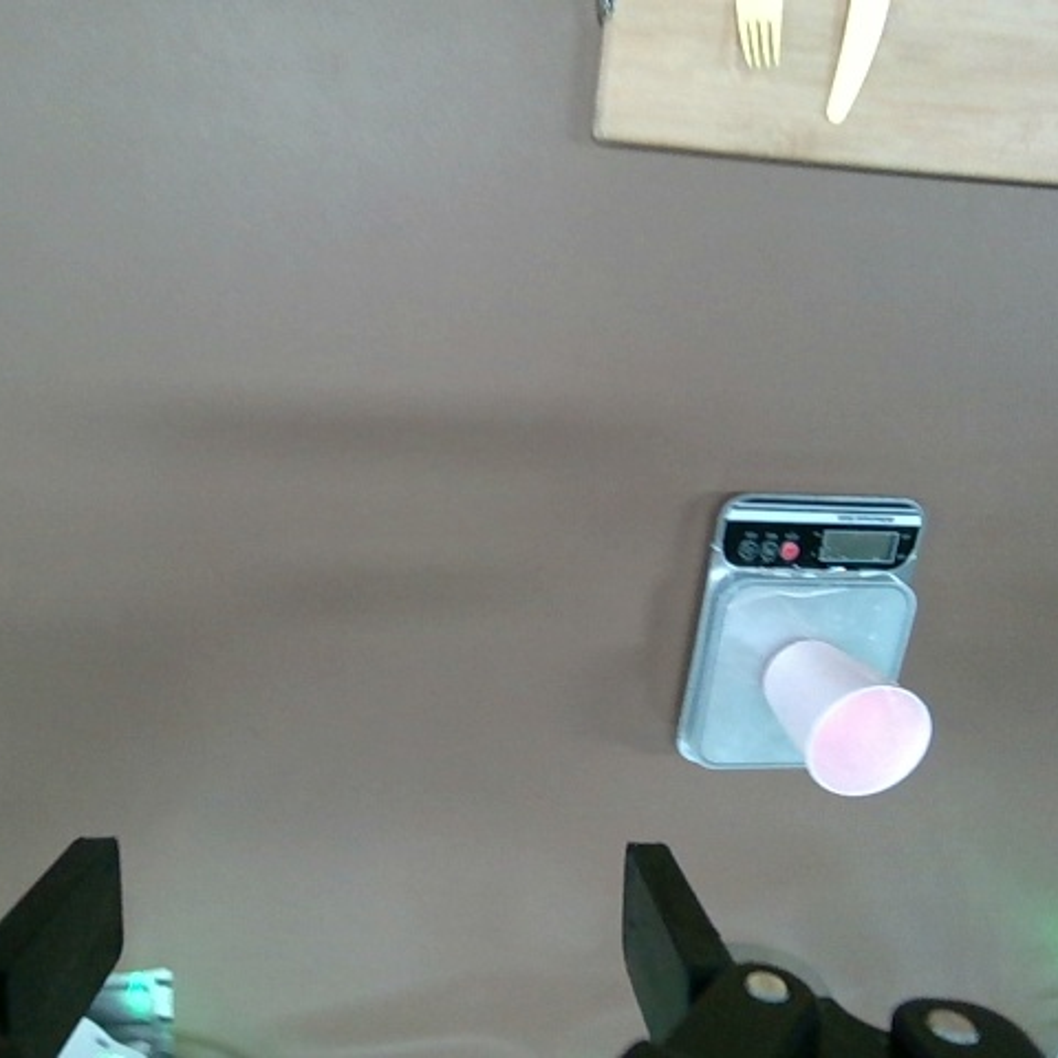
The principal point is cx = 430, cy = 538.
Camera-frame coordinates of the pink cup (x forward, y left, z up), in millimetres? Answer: [499, -253, -114]
